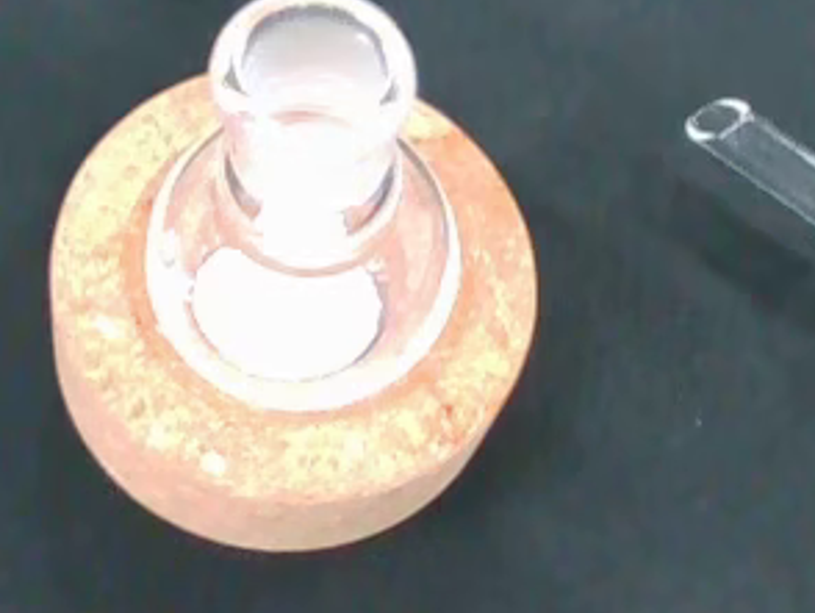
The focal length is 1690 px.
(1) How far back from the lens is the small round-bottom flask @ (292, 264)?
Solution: 25.8 cm
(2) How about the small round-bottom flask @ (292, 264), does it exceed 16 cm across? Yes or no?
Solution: no
